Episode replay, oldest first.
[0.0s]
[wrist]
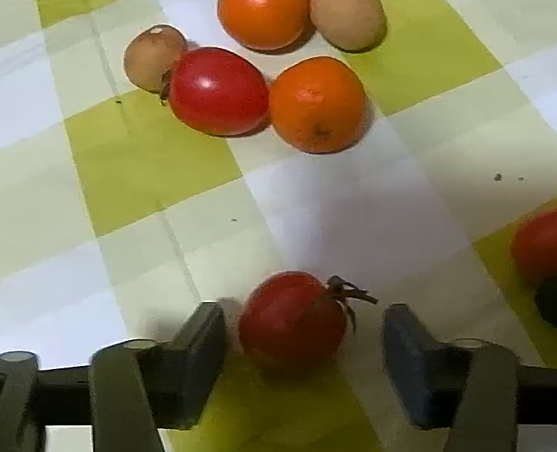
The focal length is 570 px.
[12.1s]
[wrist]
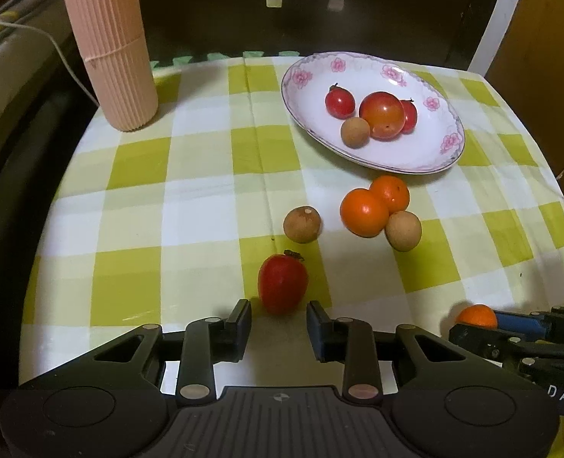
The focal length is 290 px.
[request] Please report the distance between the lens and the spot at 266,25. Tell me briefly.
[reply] Depth: 28.6 cm.
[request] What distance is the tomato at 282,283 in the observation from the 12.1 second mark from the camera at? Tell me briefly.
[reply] It's roughly 14.8 cm from the lens.
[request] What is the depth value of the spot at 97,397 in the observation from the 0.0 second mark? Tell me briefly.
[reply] It's roughly 8.6 cm from the lens.
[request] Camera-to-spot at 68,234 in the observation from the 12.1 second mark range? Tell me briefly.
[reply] About 18.2 cm from the camera.
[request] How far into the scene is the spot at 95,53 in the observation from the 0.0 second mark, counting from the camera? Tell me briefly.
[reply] Maybe 22.3 cm.
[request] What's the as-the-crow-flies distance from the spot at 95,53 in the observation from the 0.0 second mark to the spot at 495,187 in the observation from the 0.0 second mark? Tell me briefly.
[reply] I get 16.7 cm.
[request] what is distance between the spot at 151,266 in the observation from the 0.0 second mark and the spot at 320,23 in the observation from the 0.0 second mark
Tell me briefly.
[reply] Around 10.7 cm, point to point.
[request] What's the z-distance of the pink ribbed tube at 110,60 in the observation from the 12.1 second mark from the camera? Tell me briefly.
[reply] 16.5 cm from the camera.
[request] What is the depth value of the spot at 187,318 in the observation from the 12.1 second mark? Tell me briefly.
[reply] It's roughly 16.4 cm from the lens.
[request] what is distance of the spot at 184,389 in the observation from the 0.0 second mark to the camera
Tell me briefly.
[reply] Depth: 10.4 cm.
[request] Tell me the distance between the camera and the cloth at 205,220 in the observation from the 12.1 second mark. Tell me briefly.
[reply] 19.9 cm from the camera.
